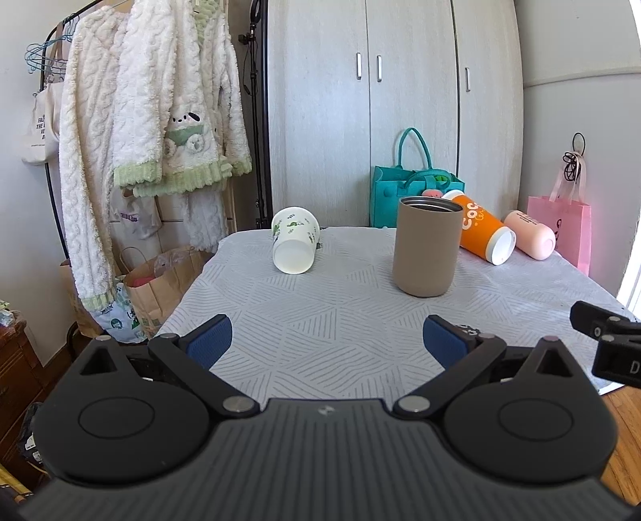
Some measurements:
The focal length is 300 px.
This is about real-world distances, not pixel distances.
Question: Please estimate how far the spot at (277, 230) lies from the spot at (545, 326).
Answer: 14.2 inches

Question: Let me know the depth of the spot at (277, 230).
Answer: 15.8 inches

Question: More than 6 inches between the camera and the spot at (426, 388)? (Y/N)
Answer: N

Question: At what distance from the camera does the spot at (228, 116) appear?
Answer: 34.1 inches

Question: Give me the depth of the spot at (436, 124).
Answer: 38.9 inches

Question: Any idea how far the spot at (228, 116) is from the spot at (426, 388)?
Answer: 38.7 inches

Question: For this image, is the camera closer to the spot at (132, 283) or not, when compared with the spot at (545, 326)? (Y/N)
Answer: N

